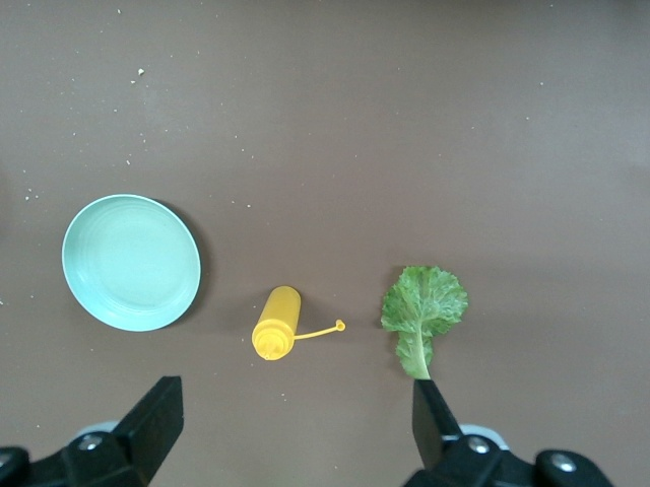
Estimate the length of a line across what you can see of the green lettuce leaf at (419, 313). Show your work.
True size ~ 13.9 cm
Edge pixels: (397, 355), (442, 270)
Apparent size = sqrt((442 - 397)**2 + (355 - 270)**2) = 96 px
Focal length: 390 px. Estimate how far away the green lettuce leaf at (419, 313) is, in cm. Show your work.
Depth = focal length * true size / apparent size = 390 * 13.9 / 96 = 56.5 cm
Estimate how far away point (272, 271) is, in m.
0.570
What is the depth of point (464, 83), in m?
0.514
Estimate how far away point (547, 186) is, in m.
0.534
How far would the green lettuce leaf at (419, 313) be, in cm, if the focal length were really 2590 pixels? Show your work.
Depth = focal length * true size / apparent size = 2590 * 13.9 / 96 = 375.0 cm
